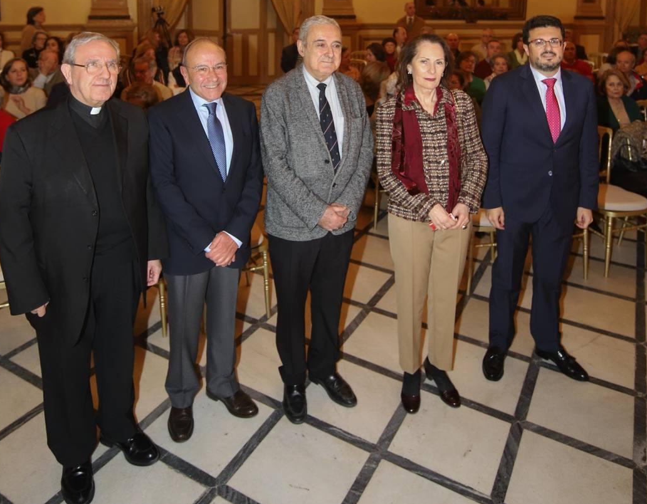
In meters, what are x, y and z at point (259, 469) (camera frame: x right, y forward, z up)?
(-0.25, 2.46, -0.85)

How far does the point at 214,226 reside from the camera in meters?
2.43

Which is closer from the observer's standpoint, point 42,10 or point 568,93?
point 568,93

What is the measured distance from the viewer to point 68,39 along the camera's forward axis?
7.67m

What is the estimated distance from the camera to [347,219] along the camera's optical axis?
2493 mm

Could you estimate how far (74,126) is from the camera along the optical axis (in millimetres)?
1990

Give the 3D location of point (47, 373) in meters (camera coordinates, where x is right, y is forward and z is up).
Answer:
(-0.96, 2.16, -0.42)

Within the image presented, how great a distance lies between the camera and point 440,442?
2640mm

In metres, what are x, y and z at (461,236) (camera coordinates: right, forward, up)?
(0.56, 2.57, 0.06)

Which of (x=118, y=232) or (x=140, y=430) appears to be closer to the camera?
(x=118, y=232)

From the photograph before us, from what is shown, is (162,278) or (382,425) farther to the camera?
(162,278)

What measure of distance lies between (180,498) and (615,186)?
147 inches

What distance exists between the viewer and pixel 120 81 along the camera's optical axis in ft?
20.6

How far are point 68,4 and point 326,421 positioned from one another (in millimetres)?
8721

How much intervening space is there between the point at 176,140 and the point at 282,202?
1.54 ft

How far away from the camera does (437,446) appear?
2.62m

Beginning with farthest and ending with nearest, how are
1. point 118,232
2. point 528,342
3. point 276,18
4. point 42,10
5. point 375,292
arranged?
point 276,18 > point 42,10 > point 375,292 > point 528,342 > point 118,232

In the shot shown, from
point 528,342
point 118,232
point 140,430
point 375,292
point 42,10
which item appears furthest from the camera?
point 42,10

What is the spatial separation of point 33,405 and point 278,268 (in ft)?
4.30

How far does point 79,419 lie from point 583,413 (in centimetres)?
214

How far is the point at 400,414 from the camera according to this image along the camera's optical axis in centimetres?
281

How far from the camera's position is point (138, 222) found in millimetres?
2180

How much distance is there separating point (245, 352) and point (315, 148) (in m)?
1.36
